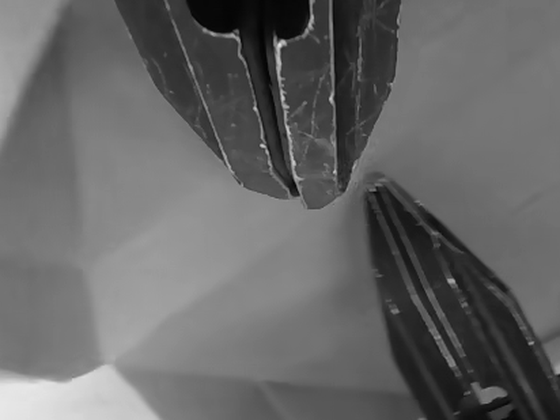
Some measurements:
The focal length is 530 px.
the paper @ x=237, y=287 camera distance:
13.1 cm
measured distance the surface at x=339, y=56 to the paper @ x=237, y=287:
8.0 cm
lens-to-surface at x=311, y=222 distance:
12.6 cm
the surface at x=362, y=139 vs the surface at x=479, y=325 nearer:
The surface at x=362, y=139
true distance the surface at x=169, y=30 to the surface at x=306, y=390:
11.6 cm
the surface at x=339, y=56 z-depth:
6.2 cm
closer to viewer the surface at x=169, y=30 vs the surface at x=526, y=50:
The surface at x=169, y=30
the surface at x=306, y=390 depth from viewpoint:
15.1 cm
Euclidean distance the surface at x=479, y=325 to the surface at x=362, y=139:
5.6 cm
